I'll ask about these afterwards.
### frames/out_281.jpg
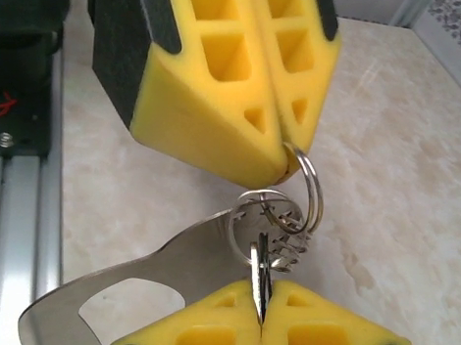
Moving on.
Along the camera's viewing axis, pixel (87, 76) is 0.461m out.
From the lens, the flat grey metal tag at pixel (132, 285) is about 0.330m away.
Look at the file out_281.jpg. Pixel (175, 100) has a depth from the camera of 0.080m.
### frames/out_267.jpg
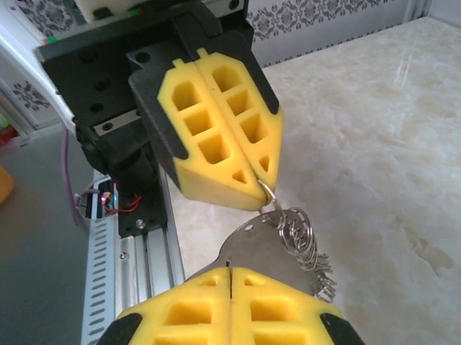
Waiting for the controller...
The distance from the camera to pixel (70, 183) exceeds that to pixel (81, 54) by 0.402m.
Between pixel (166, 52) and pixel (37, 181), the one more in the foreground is pixel (166, 52).
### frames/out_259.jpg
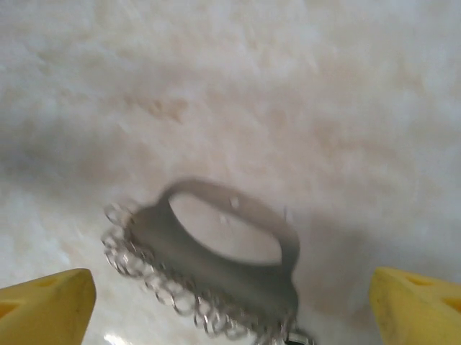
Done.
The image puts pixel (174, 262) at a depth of 0.218m.
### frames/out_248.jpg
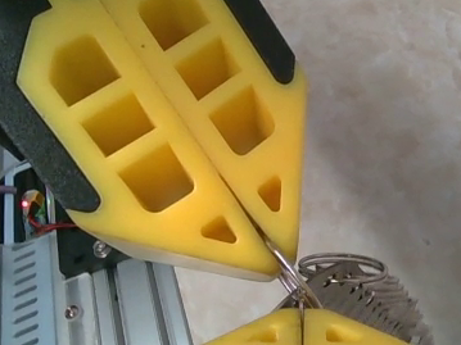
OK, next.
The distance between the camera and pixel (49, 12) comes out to 0.092m.
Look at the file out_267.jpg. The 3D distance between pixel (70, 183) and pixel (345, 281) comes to 0.472m.
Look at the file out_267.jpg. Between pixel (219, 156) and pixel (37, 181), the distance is 0.545m.
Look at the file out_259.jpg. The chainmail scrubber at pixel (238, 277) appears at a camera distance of 0.203m.
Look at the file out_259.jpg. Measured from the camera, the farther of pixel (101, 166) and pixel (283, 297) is pixel (101, 166).
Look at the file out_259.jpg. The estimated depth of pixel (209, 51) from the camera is 0.302m.
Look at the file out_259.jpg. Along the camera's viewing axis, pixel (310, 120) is 0.241m out.
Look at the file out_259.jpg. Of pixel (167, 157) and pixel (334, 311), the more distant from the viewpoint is pixel (167, 157).
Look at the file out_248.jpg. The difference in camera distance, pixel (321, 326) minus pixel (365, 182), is -0.305m.
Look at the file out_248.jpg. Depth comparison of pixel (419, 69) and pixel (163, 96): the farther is pixel (419, 69).
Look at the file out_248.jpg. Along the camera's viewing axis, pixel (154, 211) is 0.104m out.
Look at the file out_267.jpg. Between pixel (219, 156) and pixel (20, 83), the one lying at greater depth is pixel (20, 83).
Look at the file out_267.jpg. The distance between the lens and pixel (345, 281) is 0.313m.
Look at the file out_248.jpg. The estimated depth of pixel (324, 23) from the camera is 0.521m.
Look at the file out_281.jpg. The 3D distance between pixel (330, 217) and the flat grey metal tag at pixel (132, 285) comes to 0.223m.
